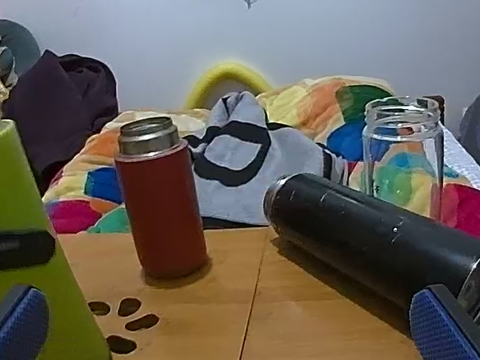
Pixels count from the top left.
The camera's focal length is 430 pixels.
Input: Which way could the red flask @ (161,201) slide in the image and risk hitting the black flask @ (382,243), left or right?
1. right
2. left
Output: 1
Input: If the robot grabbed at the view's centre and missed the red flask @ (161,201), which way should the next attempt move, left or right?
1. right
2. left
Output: 2
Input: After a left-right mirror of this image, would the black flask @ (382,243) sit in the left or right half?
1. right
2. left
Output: 2
